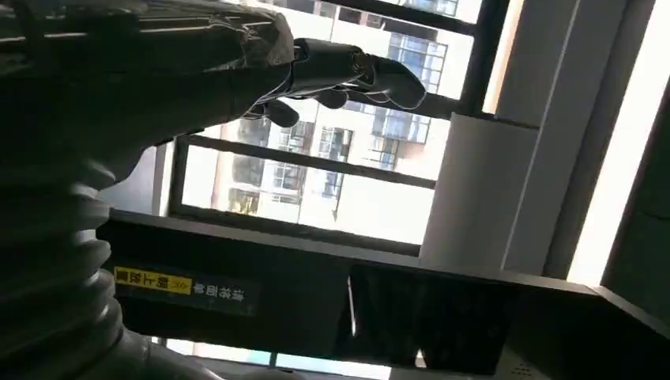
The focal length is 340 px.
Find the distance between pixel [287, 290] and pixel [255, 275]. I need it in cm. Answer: 4.7
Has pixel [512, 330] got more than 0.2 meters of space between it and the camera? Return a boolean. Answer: true
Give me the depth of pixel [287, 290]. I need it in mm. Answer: 442
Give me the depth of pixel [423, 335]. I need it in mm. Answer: 454
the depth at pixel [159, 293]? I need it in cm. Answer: 43.8
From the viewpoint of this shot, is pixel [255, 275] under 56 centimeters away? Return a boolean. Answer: true
